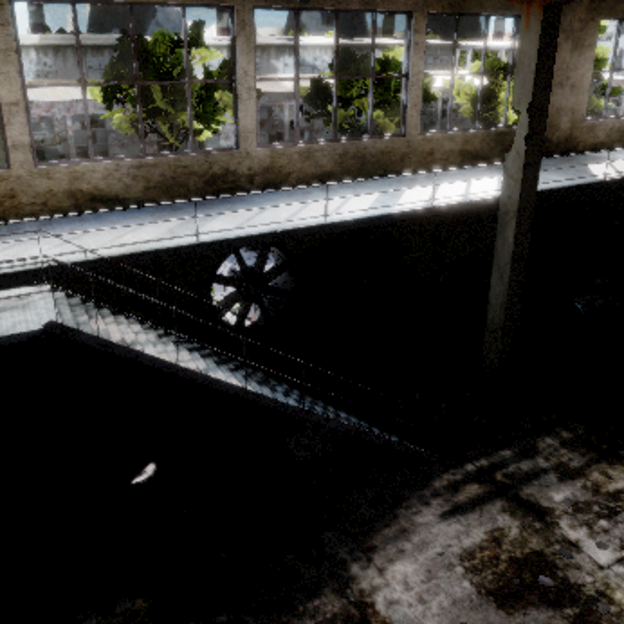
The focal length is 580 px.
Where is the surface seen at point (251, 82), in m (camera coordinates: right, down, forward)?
(-1.18, -4.45, 10.60)

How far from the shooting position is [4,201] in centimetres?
932

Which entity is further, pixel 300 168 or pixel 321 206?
pixel 300 168

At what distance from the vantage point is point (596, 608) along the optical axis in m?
8.02

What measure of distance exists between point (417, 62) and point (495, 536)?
9365 millimetres

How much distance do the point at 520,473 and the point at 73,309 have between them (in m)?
7.75

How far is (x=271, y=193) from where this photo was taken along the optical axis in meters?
11.6

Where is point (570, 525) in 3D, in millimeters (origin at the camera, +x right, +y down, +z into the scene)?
(3882, 3146, 9274)

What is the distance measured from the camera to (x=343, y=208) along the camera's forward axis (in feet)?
34.7

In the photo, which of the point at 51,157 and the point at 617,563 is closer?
the point at 617,563

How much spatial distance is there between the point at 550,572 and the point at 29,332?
7.49 metres

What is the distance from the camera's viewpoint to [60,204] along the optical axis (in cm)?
978

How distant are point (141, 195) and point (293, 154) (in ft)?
10.6

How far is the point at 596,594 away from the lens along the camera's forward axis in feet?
26.9

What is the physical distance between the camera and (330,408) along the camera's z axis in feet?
30.5

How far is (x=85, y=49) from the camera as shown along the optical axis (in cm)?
4636

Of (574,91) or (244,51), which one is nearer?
(244,51)

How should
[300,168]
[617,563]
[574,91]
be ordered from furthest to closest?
1. [574,91]
2. [300,168]
3. [617,563]

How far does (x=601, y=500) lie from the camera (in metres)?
9.77

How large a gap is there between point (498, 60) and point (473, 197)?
2732 centimetres

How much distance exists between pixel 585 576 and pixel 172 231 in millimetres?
7749

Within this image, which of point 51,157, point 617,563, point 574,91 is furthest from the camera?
point 51,157

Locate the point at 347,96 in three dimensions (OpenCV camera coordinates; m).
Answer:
(1.83, -11.72, 30.00)
